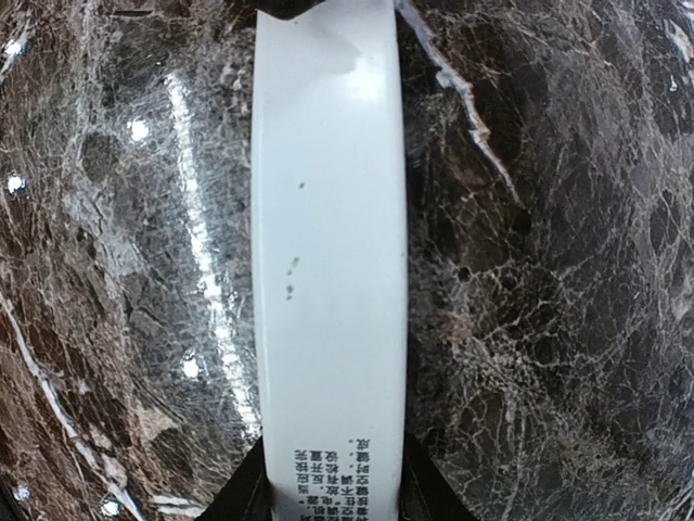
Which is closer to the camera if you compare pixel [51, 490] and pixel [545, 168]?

Pixel [545, 168]

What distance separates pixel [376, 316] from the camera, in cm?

6.5 centimetres

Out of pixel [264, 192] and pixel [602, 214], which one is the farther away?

Pixel [602, 214]

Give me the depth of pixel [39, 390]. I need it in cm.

10.5 centimetres

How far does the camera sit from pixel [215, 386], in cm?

9.8 centimetres

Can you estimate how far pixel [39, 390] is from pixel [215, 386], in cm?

8.1 centimetres

